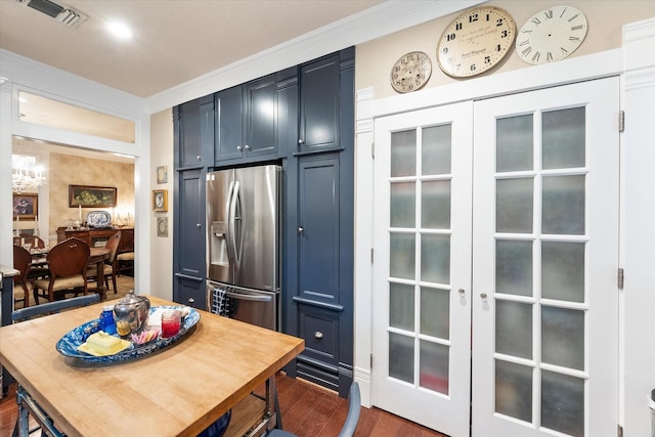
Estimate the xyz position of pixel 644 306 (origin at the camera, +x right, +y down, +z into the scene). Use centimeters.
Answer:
(146, 41, 130)

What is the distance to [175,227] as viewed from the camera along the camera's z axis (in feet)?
10.5

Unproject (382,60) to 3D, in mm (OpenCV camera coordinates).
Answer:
(380, -1093, 1951)

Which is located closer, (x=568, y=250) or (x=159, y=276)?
(x=568, y=250)

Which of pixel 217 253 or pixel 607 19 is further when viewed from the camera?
pixel 217 253

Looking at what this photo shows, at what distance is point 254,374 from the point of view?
3.28ft

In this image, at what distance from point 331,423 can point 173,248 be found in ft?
8.14

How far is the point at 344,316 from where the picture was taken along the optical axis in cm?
210

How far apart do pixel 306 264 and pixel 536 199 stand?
62.6 inches

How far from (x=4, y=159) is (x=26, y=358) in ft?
8.21

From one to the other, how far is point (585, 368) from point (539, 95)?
4.68ft

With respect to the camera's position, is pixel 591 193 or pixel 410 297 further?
pixel 410 297

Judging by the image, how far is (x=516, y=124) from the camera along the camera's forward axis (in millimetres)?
1575

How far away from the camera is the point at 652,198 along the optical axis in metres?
1.28

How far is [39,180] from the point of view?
4.30m

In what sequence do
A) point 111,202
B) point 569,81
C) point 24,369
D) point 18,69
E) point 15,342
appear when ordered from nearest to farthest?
point 24,369 < point 15,342 < point 569,81 < point 18,69 < point 111,202

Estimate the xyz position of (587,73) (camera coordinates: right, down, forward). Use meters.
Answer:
(1.28, -0.71, 1.38)

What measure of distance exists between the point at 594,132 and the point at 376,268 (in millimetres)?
1388

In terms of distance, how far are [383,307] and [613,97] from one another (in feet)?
5.50

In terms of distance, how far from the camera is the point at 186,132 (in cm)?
311

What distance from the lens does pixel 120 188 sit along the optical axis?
681 cm

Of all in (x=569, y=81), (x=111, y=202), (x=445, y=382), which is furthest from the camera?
(x=111, y=202)

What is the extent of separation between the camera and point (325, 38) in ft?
7.10
